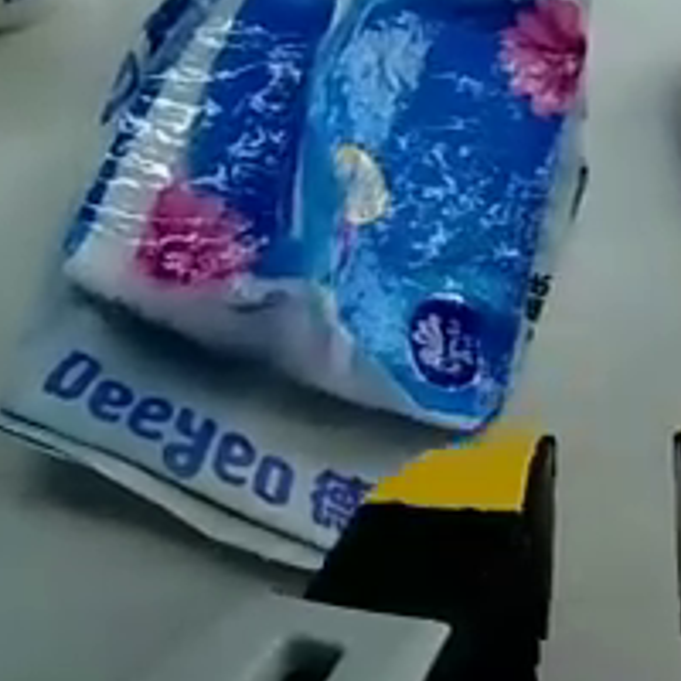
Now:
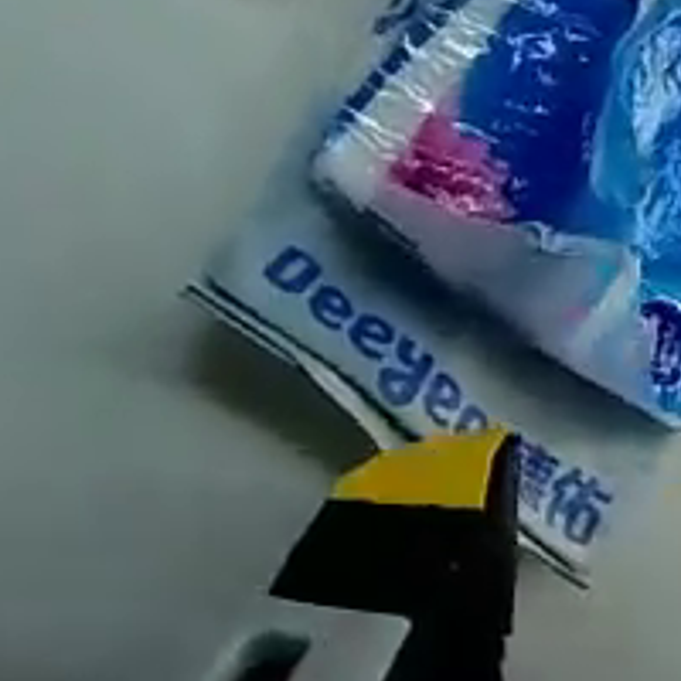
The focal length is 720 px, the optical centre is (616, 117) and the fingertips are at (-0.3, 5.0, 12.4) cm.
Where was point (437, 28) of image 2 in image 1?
[153, 98]
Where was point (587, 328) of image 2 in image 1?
[337, 357]
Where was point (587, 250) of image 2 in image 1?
[285, 293]
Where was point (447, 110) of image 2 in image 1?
[179, 175]
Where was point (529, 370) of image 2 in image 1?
[323, 404]
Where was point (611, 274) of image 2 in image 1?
[317, 309]
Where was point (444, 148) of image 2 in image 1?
[181, 214]
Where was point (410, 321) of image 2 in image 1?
[191, 392]
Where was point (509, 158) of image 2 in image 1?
[241, 205]
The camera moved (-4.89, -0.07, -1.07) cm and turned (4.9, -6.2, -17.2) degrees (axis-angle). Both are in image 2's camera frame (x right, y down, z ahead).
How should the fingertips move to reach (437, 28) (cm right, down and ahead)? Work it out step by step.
Same point in image 1: (153, 98)
Lens distortion: too large to triangulate
Depth ≈ 17.6 cm
Right of the camera = (x - centre x) × depth / focal length = (437 - 616) × 17.6 / 720 = -4.4 cm
Down from the camera = (y - centre y) × depth / focal length = (28 - 117) × 17.6 / 720 = -2.2 cm
From the fingertips = (right, down, depth) - fingertips = (-4.4, -2.2, 17.6) - (-0.3, 5.0, 12.4) = (-4.1, -7.2, 5.2) cm
Would the fingertips close on that exact spot? no
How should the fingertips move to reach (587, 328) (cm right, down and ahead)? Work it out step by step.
Same point in image 1: (337, 357)
Lens distortion: too large to triangulate
Depth ≈ 14.2 cm
Right of the camera = (x - centre x) × depth / focal length = (587 - 616) × 14.2 / 720 = -0.6 cm
Down from the camera = (y - centre y) × depth / focal length = (328 - 117) × 14.2 / 720 = 4.2 cm
From the fingertips = (right, down, depth) - fingertips = (-0.6, 4.2, 14.2) - (-0.3, 5.0, 12.4) = (-0.3, -0.8, 1.8) cm
Would the fingertips close on that exact spot? no
